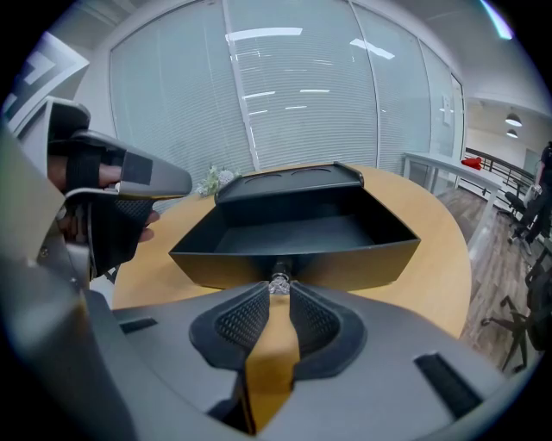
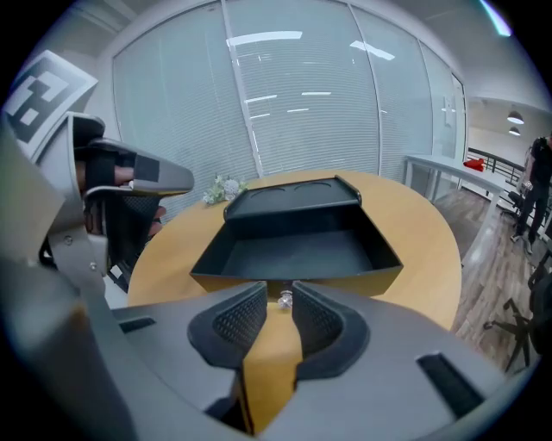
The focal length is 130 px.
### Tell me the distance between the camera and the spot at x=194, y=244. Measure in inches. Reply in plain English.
About 11.3 in.

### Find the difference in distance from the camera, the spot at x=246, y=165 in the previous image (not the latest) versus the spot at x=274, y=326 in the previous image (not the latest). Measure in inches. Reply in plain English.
It's 29.7 in farther away.

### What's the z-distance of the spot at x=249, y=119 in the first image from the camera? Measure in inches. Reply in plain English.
I'd say 27.5 in.

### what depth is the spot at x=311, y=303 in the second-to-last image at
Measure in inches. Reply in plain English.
Estimated at 2.9 in.

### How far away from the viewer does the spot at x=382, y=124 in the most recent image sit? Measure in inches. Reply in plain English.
It's 30.5 in away.

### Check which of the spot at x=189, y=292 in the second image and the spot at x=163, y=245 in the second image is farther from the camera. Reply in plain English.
The spot at x=163, y=245 in the second image, by depth.

